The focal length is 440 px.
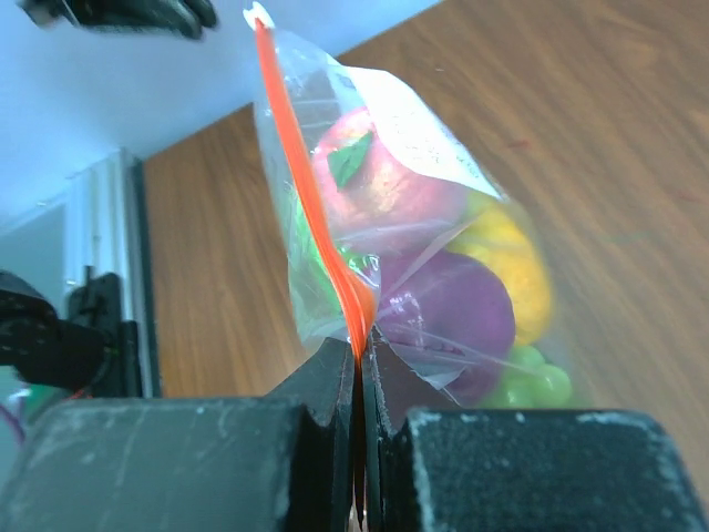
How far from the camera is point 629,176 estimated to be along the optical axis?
357 millimetres

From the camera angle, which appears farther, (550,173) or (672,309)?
(550,173)

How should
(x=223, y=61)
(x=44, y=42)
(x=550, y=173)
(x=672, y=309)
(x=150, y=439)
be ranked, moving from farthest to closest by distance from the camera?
1. (x=223, y=61)
2. (x=44, y=42)
3. (x=550, y=173)
4. (x=672, y=309)
5. (x=150, y=439)

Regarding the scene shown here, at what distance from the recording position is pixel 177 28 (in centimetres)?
23.6

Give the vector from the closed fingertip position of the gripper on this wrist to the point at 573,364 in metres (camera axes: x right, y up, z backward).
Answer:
(0.155, -0.049, -0.168)

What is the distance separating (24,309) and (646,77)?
57.1cm

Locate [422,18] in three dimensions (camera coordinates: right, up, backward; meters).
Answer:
(0.070, 0.299, -0.508)

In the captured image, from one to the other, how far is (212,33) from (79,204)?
282 mm

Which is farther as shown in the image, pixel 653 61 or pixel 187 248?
pixel 187 248

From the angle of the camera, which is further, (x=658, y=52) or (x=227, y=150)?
(x=227, y=150)

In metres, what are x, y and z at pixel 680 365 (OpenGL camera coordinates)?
(0.218, -0.063, -0.295)

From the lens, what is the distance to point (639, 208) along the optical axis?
0.345 m

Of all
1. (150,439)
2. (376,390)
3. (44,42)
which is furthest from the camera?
(44,42)

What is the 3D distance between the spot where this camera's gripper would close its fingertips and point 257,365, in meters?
0.276

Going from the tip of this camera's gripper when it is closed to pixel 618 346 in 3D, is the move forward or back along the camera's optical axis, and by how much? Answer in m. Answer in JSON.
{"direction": "forward", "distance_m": 0.163}

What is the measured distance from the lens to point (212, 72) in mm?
541

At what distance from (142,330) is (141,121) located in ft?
0.934

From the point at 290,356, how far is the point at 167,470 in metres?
0.371

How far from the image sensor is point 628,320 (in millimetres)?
316

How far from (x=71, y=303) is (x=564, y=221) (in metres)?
0.519

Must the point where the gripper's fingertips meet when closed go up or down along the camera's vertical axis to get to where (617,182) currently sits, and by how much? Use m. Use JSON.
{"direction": "up", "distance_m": 0.093}

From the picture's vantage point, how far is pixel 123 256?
0.509m

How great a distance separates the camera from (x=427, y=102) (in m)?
0.457

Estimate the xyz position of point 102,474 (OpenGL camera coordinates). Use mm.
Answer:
(-18, -14, -30)

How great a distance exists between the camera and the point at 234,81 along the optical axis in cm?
55.8

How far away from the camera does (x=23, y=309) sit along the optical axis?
35.1 cm

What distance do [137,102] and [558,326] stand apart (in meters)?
0.544
